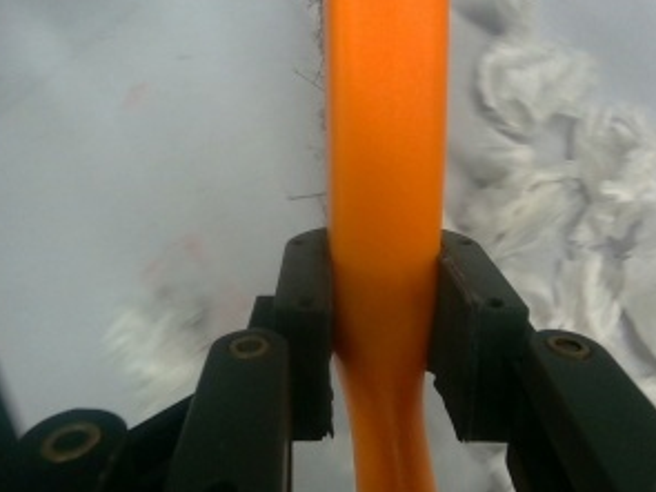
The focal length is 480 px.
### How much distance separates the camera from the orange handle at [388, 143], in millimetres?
87 mm

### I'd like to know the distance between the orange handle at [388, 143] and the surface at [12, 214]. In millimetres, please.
208 mm

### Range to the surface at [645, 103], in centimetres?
16.4 cm

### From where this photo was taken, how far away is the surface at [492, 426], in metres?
0.078 m

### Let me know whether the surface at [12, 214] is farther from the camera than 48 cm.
no

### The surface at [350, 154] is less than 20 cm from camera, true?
yes

